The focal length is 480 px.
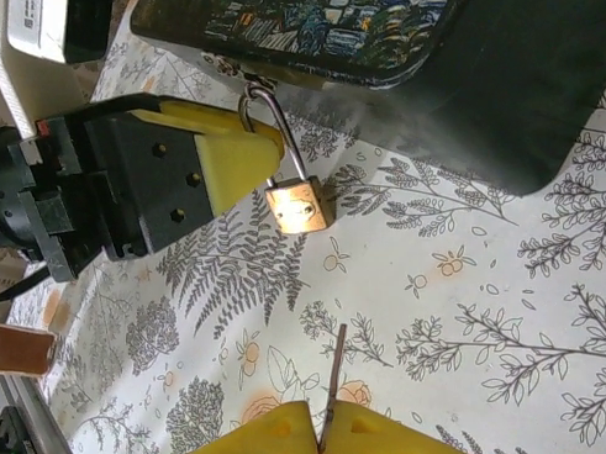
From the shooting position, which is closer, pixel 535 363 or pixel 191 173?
pixel 535 363

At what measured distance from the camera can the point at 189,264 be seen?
1.076 ft

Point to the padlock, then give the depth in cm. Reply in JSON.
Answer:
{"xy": [299, 207], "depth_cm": 23.7}

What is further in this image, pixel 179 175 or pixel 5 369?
pixel 5 369

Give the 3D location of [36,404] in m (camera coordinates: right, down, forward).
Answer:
(-0.254, 0.169, 0.453)

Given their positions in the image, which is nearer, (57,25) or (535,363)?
(535,363)

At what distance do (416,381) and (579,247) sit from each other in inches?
2.98

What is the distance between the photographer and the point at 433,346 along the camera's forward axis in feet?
0.595

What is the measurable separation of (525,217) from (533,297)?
30 millimetres

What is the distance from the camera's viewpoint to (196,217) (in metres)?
0.209

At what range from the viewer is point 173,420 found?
28.7 centimetres

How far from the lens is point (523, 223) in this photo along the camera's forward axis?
171 millimetres

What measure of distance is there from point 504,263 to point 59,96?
195 millimetres

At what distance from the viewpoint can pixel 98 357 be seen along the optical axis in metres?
0.386

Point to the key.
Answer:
(337, 376)

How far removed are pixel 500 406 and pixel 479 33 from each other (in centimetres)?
11.7

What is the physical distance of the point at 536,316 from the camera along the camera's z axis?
0.519 feet

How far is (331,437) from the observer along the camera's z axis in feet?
0.244

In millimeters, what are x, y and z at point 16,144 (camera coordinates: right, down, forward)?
(-109, -31, 186)
